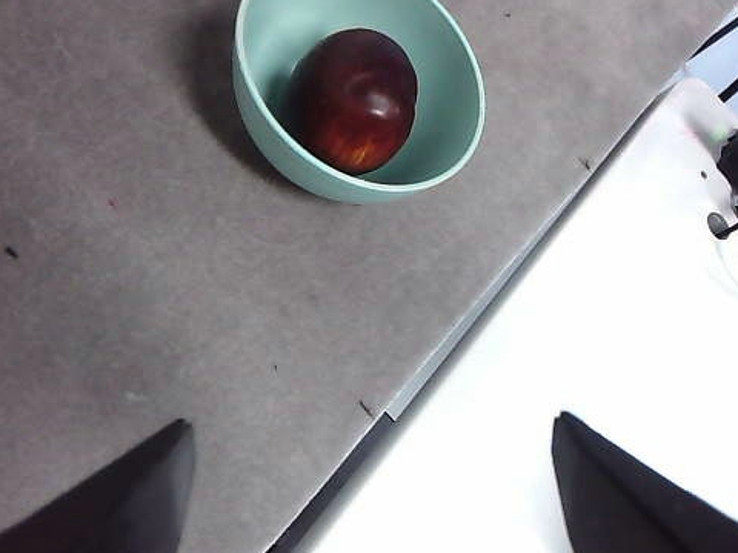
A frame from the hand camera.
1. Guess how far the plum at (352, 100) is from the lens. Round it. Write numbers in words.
Thirty centimetres
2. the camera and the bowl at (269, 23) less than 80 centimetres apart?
Yes
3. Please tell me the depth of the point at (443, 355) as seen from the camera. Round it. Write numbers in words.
Thirty-five centimetres
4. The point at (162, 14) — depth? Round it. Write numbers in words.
Thirty-three centimetres
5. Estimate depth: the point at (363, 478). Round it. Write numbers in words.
Thirty-one centimetres
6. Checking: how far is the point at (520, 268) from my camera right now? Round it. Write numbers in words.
Thirty-nine centimetres
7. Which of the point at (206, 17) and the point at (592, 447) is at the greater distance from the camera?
The point at (206, 17)
